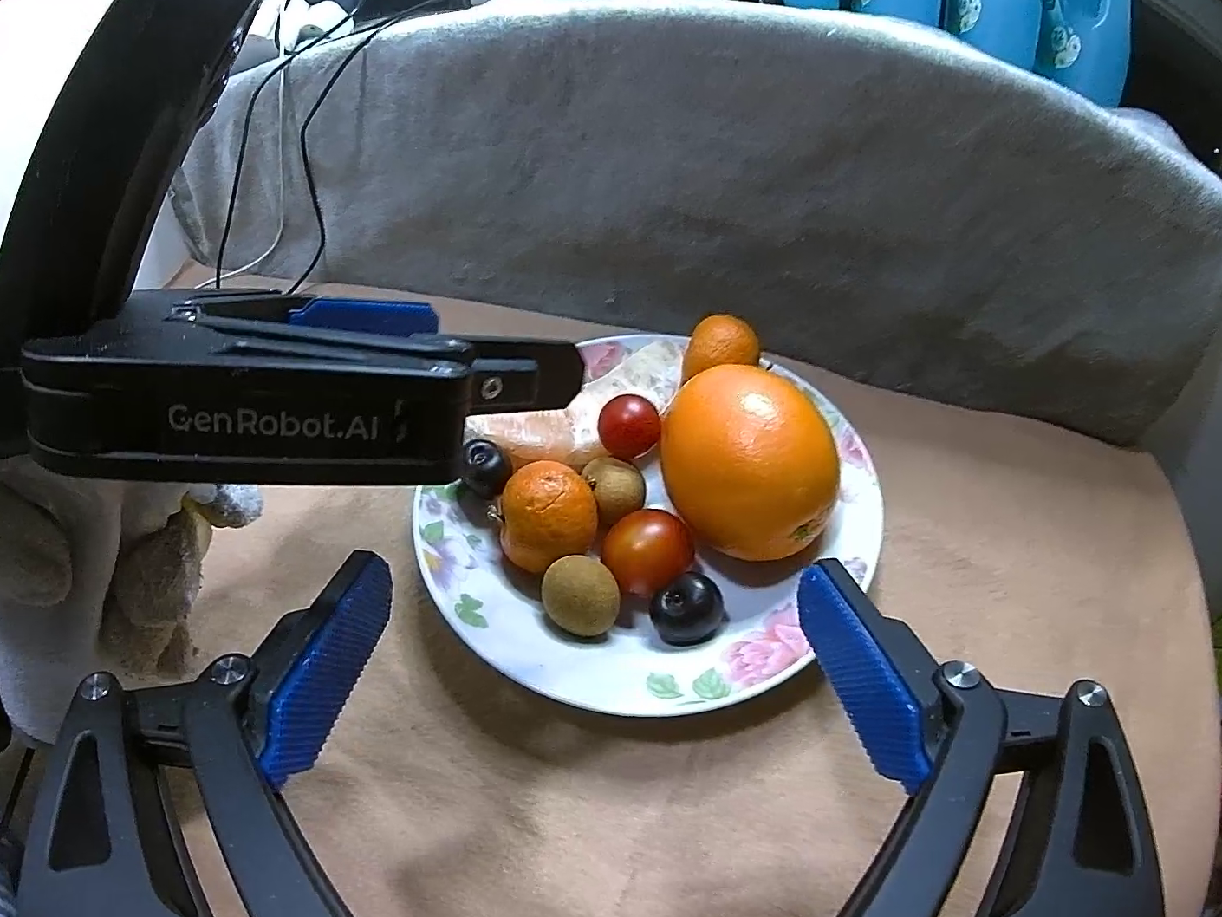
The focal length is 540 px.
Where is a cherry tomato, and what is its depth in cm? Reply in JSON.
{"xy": [628, 423], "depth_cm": 20.1}
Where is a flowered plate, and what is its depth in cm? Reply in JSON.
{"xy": [628, 669], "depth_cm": 15.0}
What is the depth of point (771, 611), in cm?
16.4
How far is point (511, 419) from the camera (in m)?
0.214
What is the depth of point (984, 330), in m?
0.219
